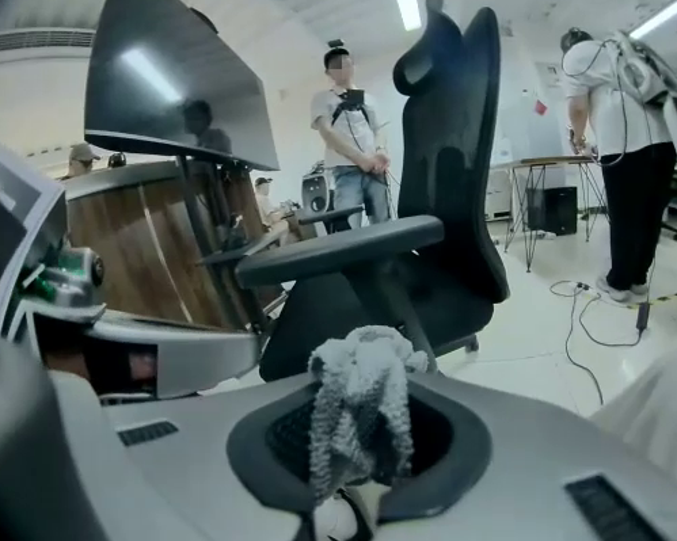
What's the camera's distance to the spot at (371, 88)? (Unit: inches)
89.7

Find the depth of the cloth near (360, 397). (Unit: inches)
3.1

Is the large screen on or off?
The large screen looks switched off.

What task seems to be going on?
Handling a grey cloth with the gripper

Is the spot at (307, 326) farther from the camera than the armrest near (343, 248), or is it the other way around?
spot at (307, 326)

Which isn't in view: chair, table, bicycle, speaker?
Bicycle

